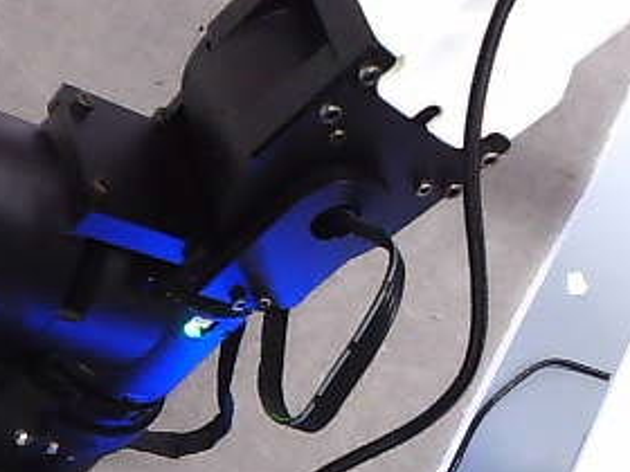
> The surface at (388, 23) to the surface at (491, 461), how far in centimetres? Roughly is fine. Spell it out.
one hundred thirteen centimetres
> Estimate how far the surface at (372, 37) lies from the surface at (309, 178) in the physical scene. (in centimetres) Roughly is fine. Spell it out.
four centimetres
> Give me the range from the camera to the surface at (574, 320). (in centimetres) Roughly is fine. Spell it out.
one hundred forty centimetres
